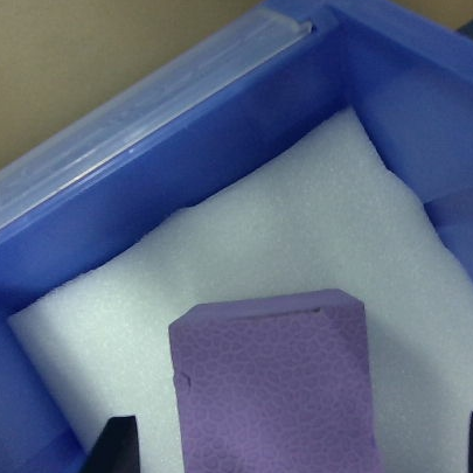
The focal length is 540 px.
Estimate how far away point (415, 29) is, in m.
0.158
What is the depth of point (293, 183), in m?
0.225
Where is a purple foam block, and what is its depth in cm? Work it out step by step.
Location: (273, 381)
Endpoints: (180, 415), (371, 395)
Size in pixels = √((371 − 180)² + (415 − 395)²) = 192 px
True size ≈ 6.0 cm
Depth = focal length × true size ÷ size in pixels = 540 × 6.0 ÷ 192 = 16.9 cm
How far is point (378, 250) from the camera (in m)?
0.222
